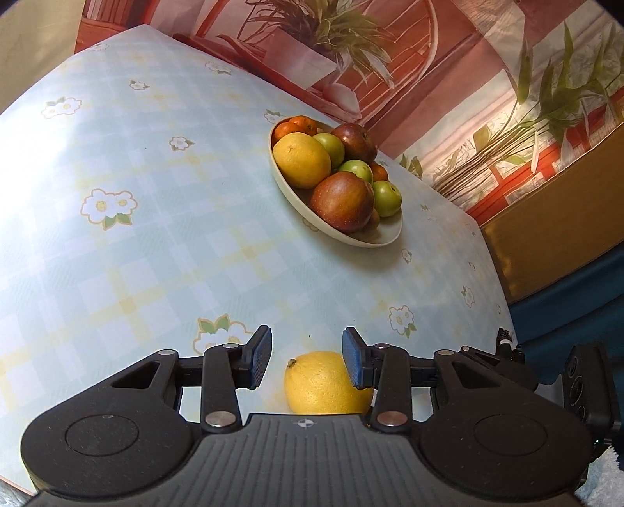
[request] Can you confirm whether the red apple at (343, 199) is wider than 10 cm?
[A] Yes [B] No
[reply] [B] No
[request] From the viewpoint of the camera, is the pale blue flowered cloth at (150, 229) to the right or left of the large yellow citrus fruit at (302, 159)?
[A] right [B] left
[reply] [B] left
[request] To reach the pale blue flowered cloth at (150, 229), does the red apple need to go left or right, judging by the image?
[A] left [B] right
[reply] [A] left
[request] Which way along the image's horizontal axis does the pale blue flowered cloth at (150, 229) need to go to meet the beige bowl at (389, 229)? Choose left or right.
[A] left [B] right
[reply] [B] right
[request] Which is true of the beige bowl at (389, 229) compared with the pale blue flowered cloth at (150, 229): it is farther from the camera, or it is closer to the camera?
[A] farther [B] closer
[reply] [A] farther
